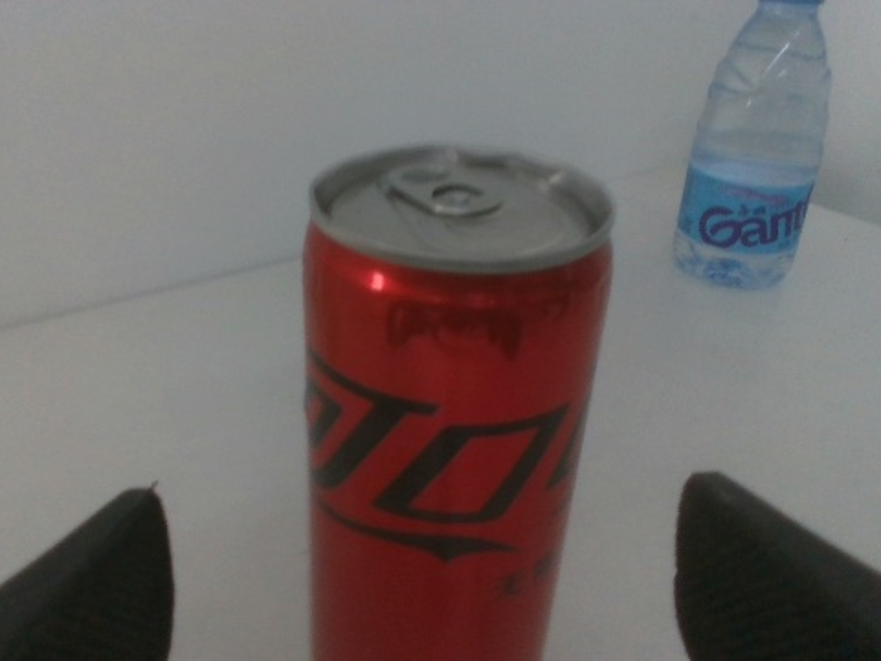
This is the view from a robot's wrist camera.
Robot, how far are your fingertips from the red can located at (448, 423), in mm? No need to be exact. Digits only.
46
